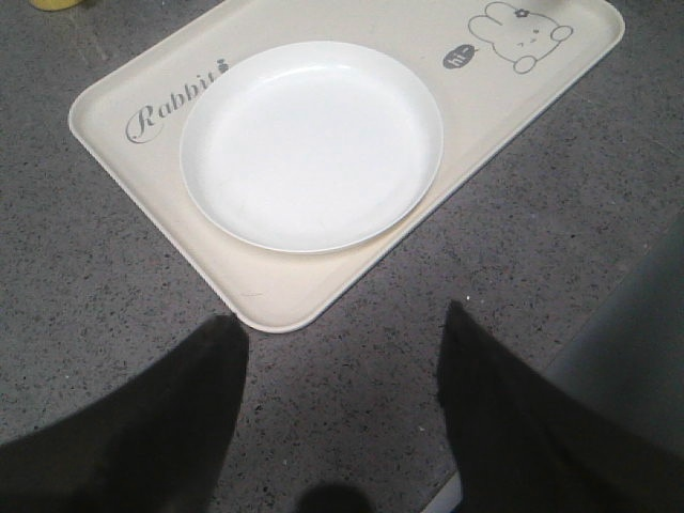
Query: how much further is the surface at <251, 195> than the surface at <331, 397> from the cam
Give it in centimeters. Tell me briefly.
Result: Around 6.7 cm, I think.
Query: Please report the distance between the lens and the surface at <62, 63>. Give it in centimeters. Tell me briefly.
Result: 45.1 cm or so.
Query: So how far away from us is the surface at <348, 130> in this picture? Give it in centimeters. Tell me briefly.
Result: Somewhere near 38.8 cm.
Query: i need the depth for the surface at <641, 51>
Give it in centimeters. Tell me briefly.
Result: The depth is 41.1 cm.
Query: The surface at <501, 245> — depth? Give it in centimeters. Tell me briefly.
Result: 34.0 cm.
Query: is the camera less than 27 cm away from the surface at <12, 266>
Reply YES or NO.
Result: NO
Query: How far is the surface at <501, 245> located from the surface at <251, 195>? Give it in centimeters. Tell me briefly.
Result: Somewhere around 17.2 cm.
